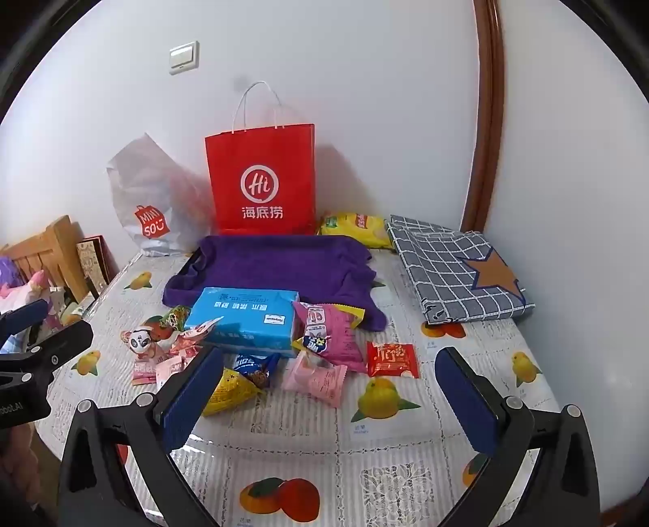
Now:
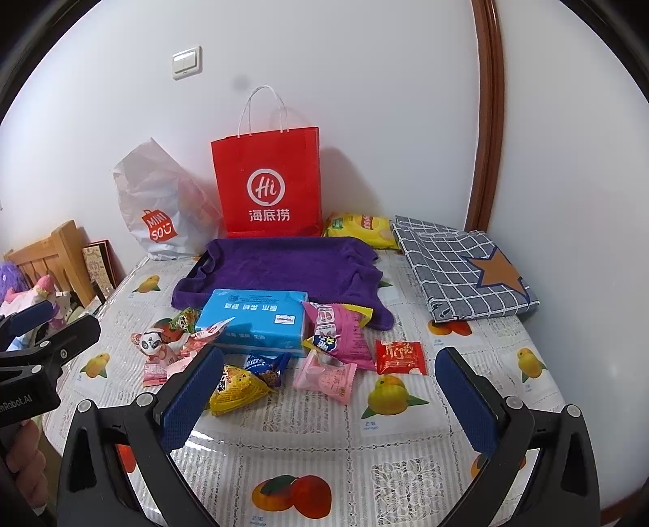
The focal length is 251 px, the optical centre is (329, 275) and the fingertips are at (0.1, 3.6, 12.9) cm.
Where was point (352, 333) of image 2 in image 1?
[343, 335]
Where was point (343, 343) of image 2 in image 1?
[334, 344]
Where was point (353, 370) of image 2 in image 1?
[343, 372]
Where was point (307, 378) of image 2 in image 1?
[296, 379]
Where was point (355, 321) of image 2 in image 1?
[346, 322]
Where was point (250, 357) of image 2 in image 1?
[239, 357]
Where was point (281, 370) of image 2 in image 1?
[270, 371]
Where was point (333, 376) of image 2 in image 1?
[323, 378]
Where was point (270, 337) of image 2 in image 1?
[260, 337]
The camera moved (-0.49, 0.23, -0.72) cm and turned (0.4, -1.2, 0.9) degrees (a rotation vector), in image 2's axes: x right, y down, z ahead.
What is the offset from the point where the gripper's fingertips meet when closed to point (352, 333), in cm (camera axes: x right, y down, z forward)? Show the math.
Same point in image 1: (343, 335)
Lens distortion: small
Corrected for the turn = (343, 335) rotated by (-0.4, 1.2, -0.9) degrees = (349, 337)
Shift in y = 337 - 333 = 4 px, too small to triangulate
Depth by eye ~ 30.5 cm
Right of the camera ~ 2.8 cm
Down from the camera ~ 7.2 cm
Offset = (right, down, depth) - fingertips = (2.8, 7.2, 30.5) - (0.1, 3.6, 12.9) = (2.7, 3.6, 17.6) cm
Between the fingers? no
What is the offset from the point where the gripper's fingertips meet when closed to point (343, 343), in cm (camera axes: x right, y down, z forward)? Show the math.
Same point in image 1: (334, 344)
Lens distortion: small
Corrected for the turn = (334, 344) rotated by (-0.4, 1.2, -0.9) degrees = (340, 346)
Shift in x = 340 - 343 = -3 px, too small to triangulate
Depth by eye ~ 30.3 cm
Right of the camera ~ 1.7 cm
Down from the camera ~ 8.4 cm
Offset = (right, down, depth) - fingertips = (1.7, 8.4, 30.3) - (0.1, 3.6, 12.9) = (1.6, 4.8, 17.4) cm
Between the fingers? no
